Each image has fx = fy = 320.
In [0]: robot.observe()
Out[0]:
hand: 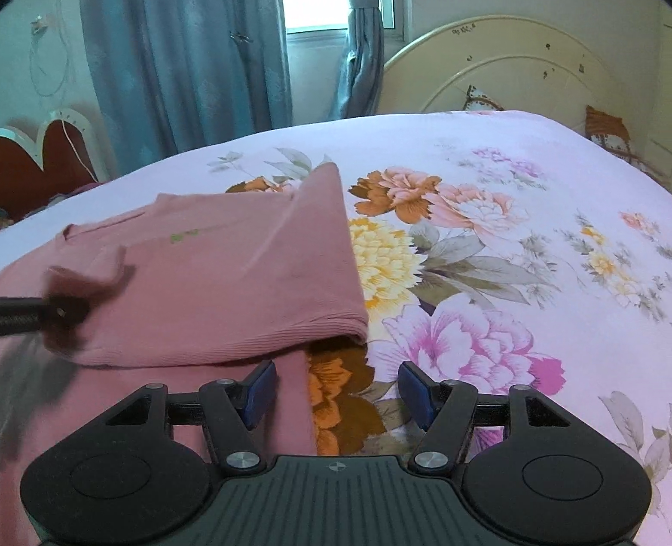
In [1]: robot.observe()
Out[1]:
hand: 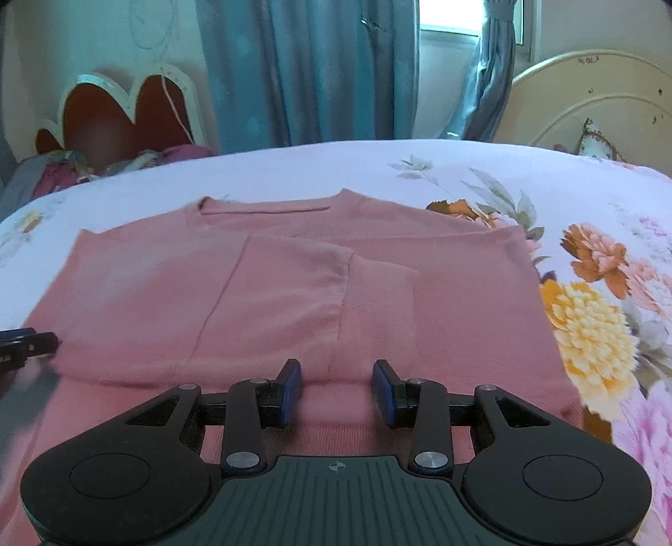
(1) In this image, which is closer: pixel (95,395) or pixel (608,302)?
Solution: Pixel (95,395)
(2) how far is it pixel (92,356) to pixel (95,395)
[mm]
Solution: Around 38 millimetres
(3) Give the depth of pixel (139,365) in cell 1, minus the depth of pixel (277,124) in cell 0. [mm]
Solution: -980 millimetres
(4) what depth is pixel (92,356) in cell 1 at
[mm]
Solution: Around 182 millimetres
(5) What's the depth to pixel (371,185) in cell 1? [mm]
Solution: Around 357 millimetres
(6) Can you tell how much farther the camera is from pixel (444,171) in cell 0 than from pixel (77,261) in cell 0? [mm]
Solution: Around 96 millimetres
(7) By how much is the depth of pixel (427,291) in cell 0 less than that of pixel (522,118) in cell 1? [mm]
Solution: 819 millimetres
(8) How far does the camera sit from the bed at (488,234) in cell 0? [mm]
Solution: Around 257 millimetres
